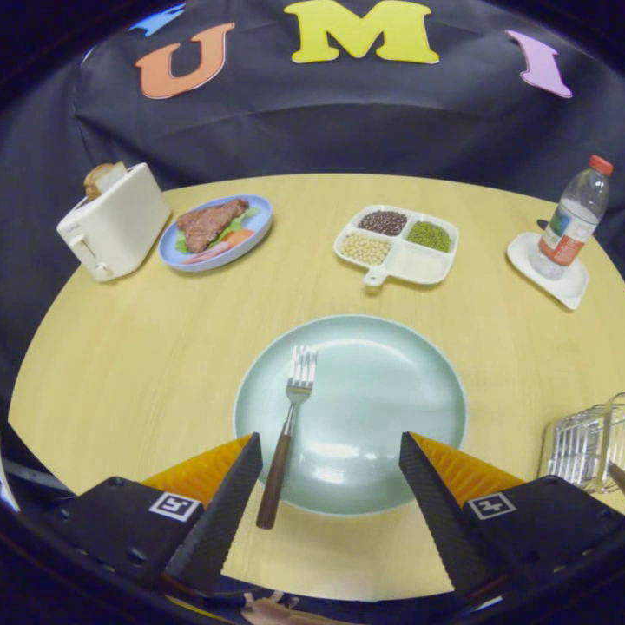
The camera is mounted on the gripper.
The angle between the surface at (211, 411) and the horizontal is 0 degrees.
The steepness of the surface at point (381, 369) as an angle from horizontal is 5 degrees.
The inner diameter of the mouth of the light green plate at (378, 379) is 8 in.
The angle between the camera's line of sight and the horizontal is 54 degrees.
